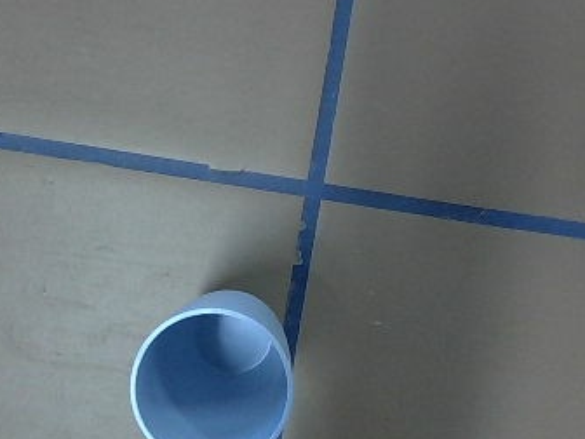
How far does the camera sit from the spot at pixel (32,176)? I'd estimate 0.483 m.
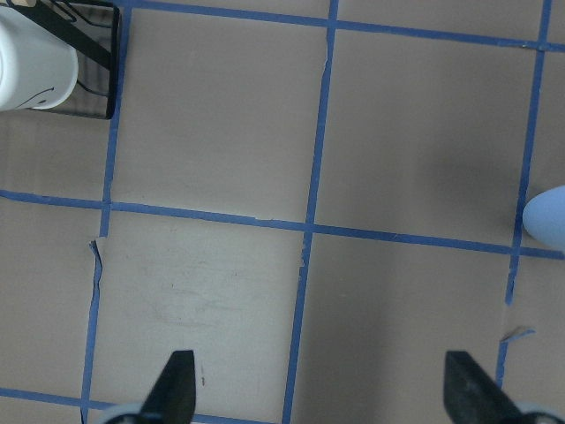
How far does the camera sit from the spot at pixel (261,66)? I'd estimate 0.475 m.
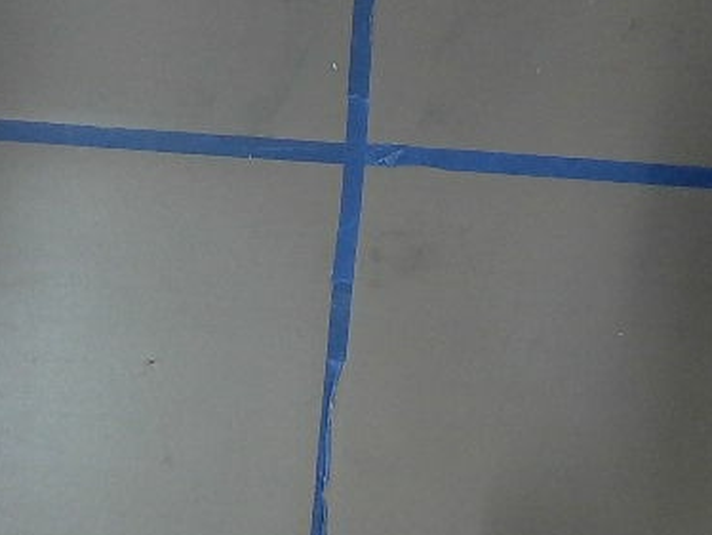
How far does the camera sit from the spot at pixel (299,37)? I'd estimate 0.418 m.
